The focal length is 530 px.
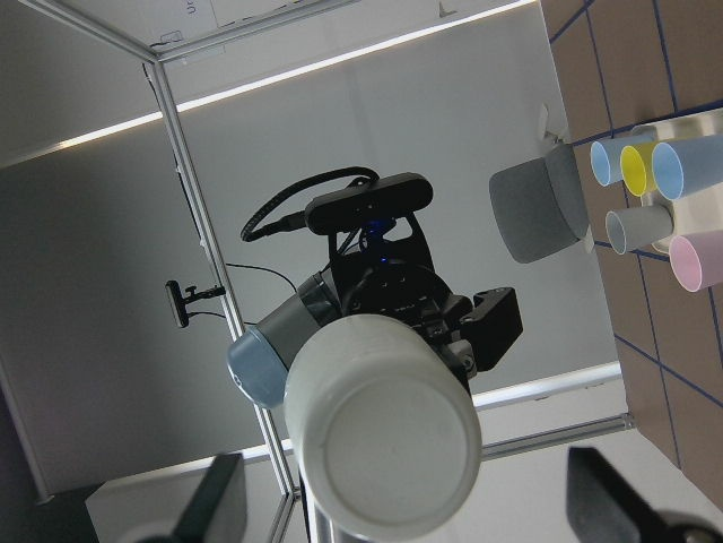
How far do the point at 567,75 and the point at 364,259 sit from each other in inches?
37.84

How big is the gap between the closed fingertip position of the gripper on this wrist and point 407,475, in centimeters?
10.1

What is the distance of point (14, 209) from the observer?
2641mm

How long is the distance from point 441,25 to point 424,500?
2.469 meters

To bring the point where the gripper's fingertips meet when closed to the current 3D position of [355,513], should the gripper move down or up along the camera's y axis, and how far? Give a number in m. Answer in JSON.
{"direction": "down", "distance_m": 0.057}

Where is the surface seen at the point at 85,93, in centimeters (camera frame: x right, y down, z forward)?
(-134.0, -85.7, 252.1)

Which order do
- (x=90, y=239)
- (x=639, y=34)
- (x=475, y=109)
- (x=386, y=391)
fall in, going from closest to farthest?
(x=386, y=391)
(x=639, y=34)
(x=475, y=109)
(x=90, y=239)

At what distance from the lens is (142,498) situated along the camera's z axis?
2.664m

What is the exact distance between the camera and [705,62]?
2.217ft

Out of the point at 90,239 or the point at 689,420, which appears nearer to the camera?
the point at 689,420

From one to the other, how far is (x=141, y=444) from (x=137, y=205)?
1.237 meters

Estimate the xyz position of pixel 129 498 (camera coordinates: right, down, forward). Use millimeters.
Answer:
(-1196, 1156, 2673)

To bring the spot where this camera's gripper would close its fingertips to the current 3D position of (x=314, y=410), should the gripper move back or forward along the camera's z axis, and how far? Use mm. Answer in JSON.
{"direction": "forward", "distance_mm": 88}

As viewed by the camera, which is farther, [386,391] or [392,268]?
[392,268]

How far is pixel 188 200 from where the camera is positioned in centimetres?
132.7

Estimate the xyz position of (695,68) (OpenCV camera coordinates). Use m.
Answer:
(0.445, -0.272, 0.701)

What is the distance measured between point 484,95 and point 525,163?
400 millimetres

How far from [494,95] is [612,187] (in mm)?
1475

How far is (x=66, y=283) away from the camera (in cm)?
266.5

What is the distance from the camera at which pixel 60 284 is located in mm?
2669

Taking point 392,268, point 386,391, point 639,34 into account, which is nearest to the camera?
point 386,391

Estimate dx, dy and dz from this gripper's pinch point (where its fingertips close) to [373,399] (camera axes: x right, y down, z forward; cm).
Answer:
(-0.7, 0.3, 8.7)

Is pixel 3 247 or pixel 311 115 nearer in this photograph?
pixel 311 115

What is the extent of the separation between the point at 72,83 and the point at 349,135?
1.359m

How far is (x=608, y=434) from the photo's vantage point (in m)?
1.347

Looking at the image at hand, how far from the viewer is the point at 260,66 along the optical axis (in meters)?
2.483

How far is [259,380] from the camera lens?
47.3 centimetres
